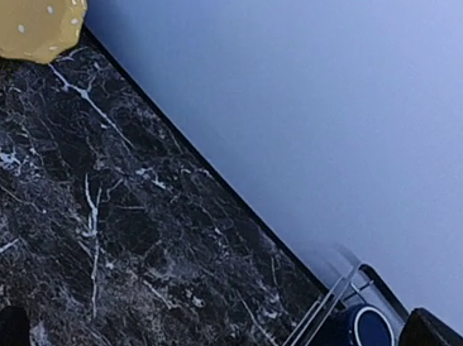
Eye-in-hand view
What forward advance puts the fingertips level with the dark navy mug seen at (359, 334)? Report lengths in centimeters. Reply in plain English. Answer: I'd say 20.4 cm.
Tell me which way, left or right, the TCP should go for the dark navy mug seen at (359, 334). Reply in plain English. Answer: right
Vertical misalignment, gripper frame, to the dark navy mug seen at (359, 334): how much and which way? Report lengths in centimeters. Reply in plain English. Answer: 29.1 cm down.
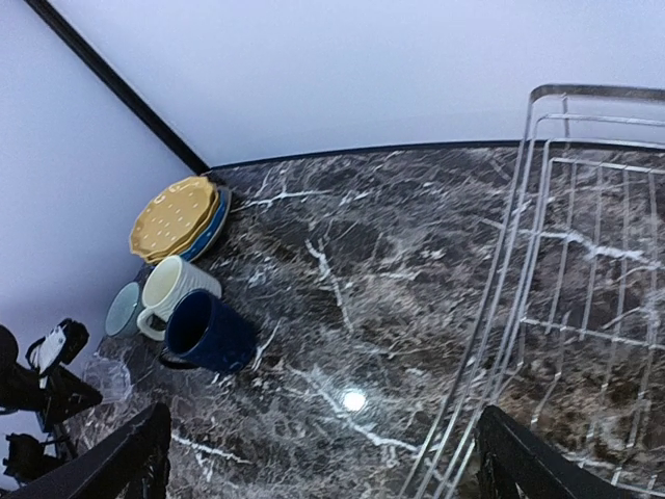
What forward advance puts the fingertips level with the rack seen at (583, 291)? Report lengths in centimeters. Reply in plain English. Answer: I'd say 16.2 cm.
Tell me which way, left or right, the TCP should go for the rack seen at (583, 291). Reply in plain English. Answer: right
